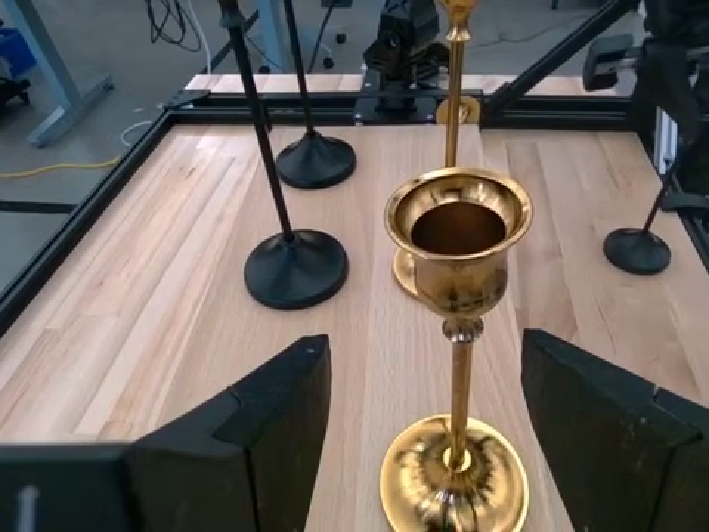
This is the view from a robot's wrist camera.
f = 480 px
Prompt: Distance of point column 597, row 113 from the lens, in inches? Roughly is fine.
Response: From the lens, point column 597, row 113 is about 28 in away.

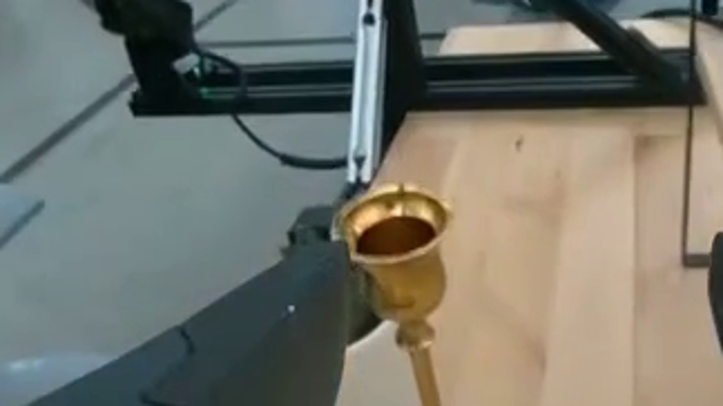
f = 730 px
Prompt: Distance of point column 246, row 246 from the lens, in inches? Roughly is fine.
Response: From the lens, point column 246, row 246 is about 77 in away.

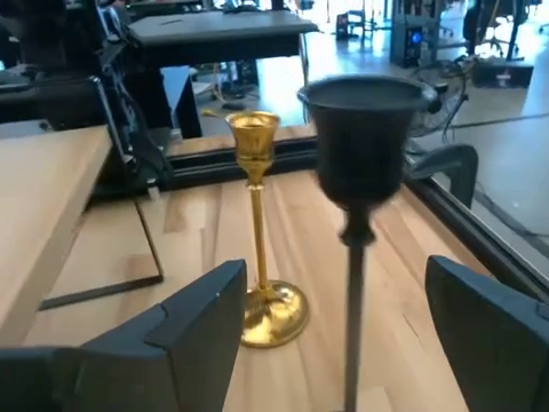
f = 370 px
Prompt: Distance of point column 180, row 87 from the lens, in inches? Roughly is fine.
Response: From the lens, point column 180, row 87 is about 41 in away.

